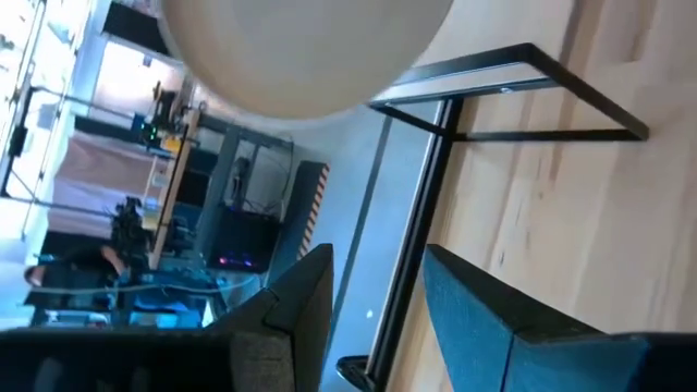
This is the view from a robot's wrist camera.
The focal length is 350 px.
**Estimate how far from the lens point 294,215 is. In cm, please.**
About 281.6 centimetres

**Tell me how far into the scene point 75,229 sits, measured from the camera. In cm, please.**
About 304.8 centimetres

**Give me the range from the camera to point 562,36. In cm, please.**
About 36.4 centimetres

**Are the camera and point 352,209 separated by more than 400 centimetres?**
No

